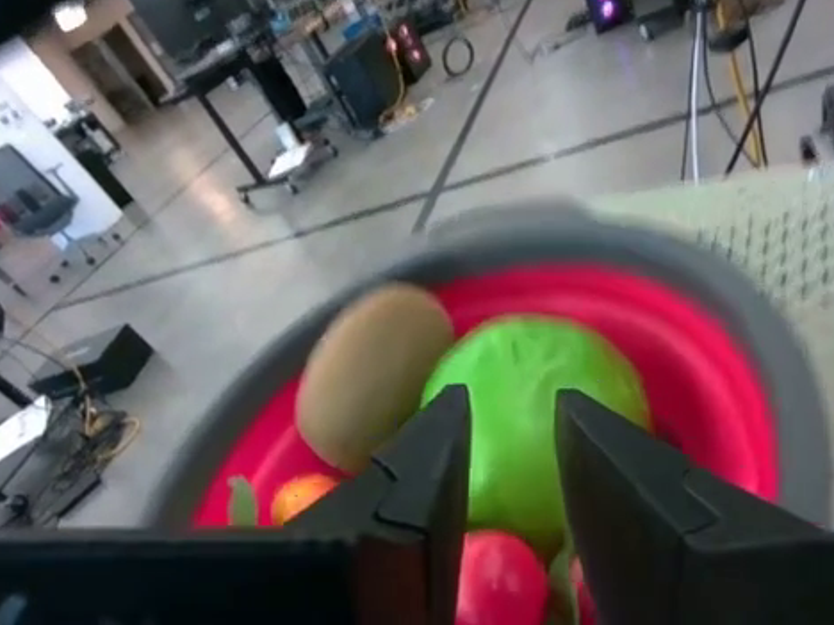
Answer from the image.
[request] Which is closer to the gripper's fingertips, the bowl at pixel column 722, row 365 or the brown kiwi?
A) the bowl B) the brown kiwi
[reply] A)
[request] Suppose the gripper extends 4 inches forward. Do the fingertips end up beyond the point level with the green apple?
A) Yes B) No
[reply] A)
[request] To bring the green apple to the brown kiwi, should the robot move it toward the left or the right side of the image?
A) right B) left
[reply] B)
